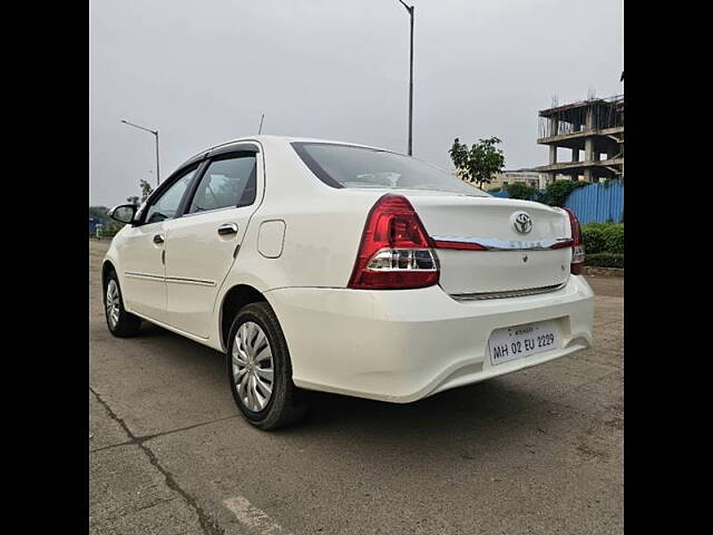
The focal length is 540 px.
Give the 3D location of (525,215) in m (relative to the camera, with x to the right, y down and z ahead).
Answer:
(0.83, -0.26, 2.68)

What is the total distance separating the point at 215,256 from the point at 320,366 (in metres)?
1.13

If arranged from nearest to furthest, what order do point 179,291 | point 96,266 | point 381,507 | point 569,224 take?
point 381,507
point 569,224
point 179,291
point 96,266

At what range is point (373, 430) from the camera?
9.40ft

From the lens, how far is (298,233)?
2.57 m

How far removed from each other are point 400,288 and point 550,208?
120cm

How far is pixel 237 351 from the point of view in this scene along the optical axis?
2979mm

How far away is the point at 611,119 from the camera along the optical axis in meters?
53.2

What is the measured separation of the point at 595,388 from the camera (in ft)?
11.9

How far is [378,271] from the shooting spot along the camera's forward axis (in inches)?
88.3

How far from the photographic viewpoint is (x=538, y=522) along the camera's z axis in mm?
2018

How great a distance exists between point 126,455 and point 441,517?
1.52 meters

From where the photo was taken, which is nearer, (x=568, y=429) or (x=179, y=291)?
(x=568, y=429)

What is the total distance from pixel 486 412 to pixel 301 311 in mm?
1359

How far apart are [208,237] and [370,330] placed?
59.1 inches

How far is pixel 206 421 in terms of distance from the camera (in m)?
3.01

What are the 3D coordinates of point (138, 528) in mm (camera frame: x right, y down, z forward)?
(-793, 951, 1978)

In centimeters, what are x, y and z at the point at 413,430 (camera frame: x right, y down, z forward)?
(30, 86, 287)

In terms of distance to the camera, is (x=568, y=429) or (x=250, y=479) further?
(x=568, y=429)

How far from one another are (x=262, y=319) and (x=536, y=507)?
150 cm

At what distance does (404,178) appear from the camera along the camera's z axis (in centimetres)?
313

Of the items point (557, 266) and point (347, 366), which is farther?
point (557, 266)

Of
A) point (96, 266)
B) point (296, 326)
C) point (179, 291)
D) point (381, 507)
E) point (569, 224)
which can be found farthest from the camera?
point (96, 266)
